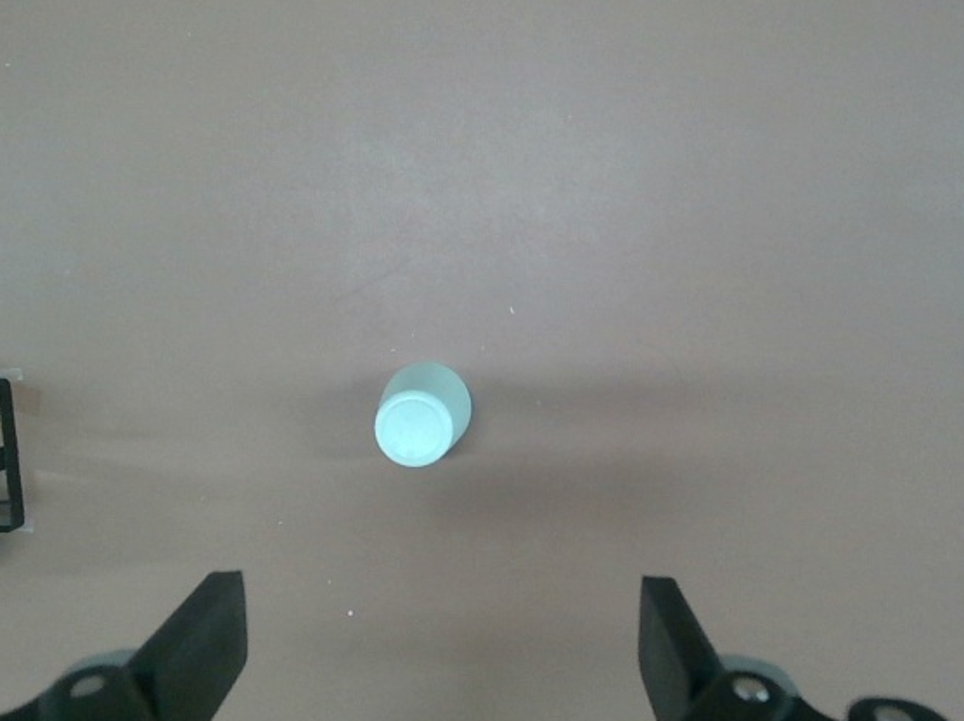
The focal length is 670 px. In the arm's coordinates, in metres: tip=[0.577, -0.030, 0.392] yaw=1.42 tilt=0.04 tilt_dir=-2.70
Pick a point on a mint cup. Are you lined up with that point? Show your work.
Mint cup: at (423, 419)
Where the gripper would land: (488, 382)
Offset right in the image ≈ -0.044 m
Offset up in the image ≈ -0.016 m
Image right, in the arm's axes = (cos(yaw), sin(yaw)) = (cos(1.42), sin(1.42)) = (0.150, 0.989)
Image up, in the arm's axes = (-sin(yaw), cos(yaw)) = (-0.989, 0.150)
Move = offset right × image right + offset up × image up = -0.044 × (0.150, 0.989) + (-0.016) × (-0.989, 0.150) = (0.009, -0.046) m
Target = tip + move = (0.577, -0.030) + (0.009, -0.046) = (0.586, -0.076) m
Length of the move = √(0.009² + (-0.046)²) = 0.047 m
Lined up (within 0.02 m)? 0.047 ≥ 0.02, so no
